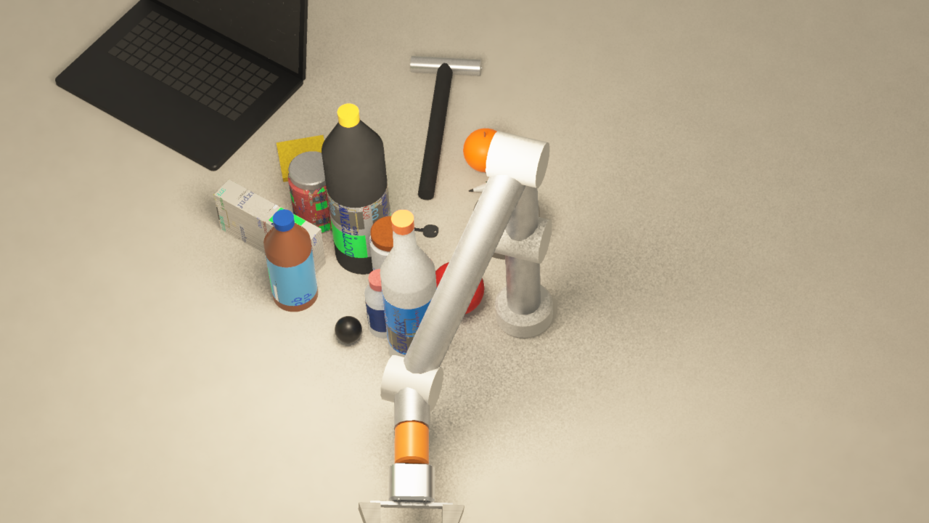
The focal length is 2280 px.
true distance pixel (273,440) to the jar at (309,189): 0.39m.
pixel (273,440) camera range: 3.19m.
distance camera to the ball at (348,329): 3.26m.
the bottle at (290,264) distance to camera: 3.24m.
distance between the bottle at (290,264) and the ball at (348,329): 0.13m.
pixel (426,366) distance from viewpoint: 3.08m.
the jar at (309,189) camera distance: 3.34m.
